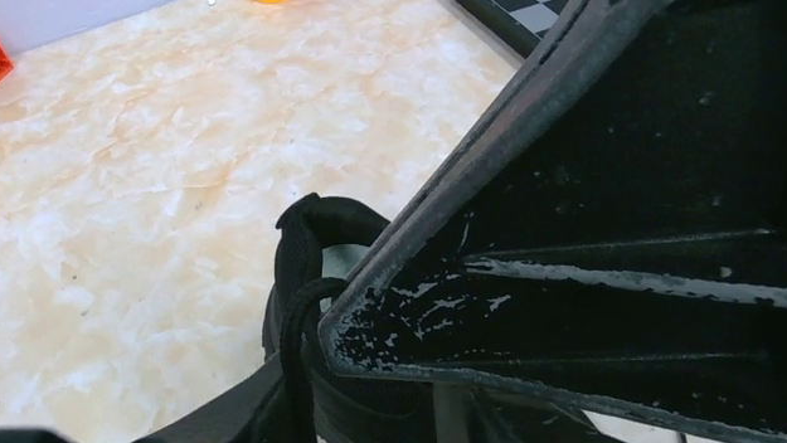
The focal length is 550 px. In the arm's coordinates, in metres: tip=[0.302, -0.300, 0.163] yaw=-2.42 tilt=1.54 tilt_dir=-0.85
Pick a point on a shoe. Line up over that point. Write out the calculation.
Shoe: pixel (374, 419)
Spot straight below the gripper: (379, 426)
Gap right in the picture: about -0.002 m
Gap up in the picture: about 0.002 m
Picture right, in the arm's axes = (cos(yaw), sin(yaw)) = (cos(-2.42), sin(-2.42)) = (-0.751, -0.661)
Picture up, in the arm's axes = (-sin(yaw), cos(yaw)) = (0.661, -0.751)
Move = gap right * picture right + gap up * picture up = -0.002 * (-0.751, -0.661) + 0.002 * (0.661, -0.751) = (0.003, 0.000) m
New position = tip + move = (0.302, -0.300) + (0.003, 0.000) = (0.305, -0.300) m
Length of the move = sqrt(0.003^2 + 0.000^2) = 0.003 m
Lined up before moving (within 0.02 m)? 0.003 < 0.02, so yes
